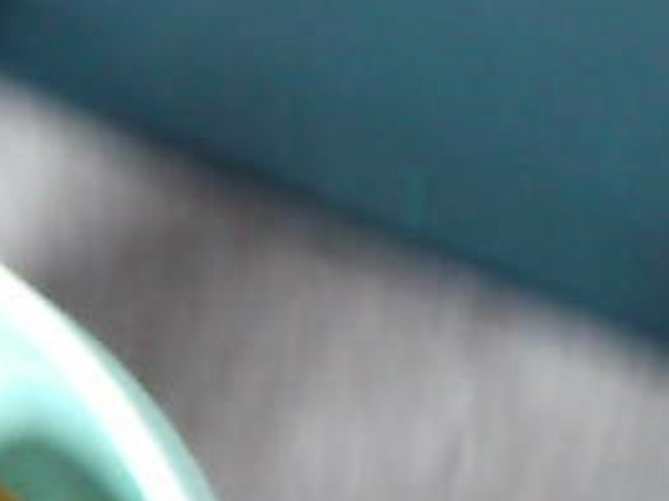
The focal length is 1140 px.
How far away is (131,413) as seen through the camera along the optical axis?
0.303 feet

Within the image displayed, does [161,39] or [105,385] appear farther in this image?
[161,39]

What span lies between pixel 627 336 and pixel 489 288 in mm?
24

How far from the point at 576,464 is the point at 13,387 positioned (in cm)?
10.0

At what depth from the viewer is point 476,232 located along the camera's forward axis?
0.199 meters

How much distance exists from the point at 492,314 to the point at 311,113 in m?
0.048

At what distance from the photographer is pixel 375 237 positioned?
20.1cm

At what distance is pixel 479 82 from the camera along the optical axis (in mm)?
207

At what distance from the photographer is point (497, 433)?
19.5 cm

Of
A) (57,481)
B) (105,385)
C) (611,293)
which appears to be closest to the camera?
(105,385)

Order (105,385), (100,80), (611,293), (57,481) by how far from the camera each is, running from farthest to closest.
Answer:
(100,80)
(611,293)
(57,481)
(105,385)

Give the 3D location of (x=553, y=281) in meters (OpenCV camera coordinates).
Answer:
(0.037, 0.005, 0.196)

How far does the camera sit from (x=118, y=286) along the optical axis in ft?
0.685

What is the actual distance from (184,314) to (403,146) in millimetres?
49

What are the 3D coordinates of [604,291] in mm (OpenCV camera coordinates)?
(45, 7, 195)

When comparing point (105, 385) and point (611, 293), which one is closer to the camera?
point (105, 385)

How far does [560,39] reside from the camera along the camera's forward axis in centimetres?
20.7

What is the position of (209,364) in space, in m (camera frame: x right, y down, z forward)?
(-0.022, 0.020, 0.203)

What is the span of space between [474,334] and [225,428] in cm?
4.7

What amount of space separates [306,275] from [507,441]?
0.045m

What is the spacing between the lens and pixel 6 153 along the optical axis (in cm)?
21.8

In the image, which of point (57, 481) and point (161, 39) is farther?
point (161, 39)

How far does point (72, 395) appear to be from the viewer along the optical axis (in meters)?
0.125
